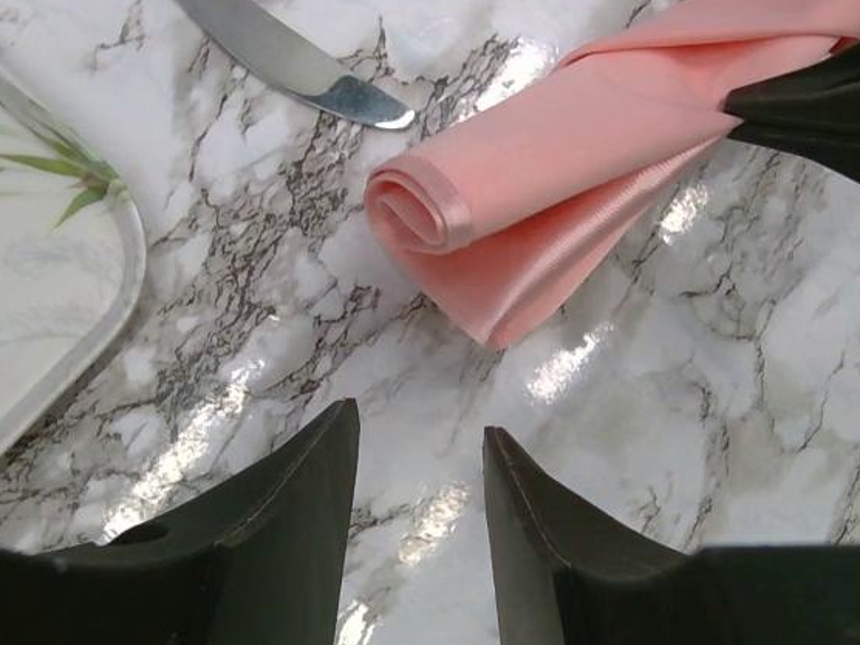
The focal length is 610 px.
fingers to the silver knife at <291, 64> forward along the gripper's axis ... 0.161 m
the silver knife at <291, 64> lateral position vs fingertips ... left: 0.051 m
the pink cloth at <505, 209> horizontal side vs hand ... right
forward distance from fingertips along the gripper's axis to the pink cloth at <505, 209> ... 0.066 m
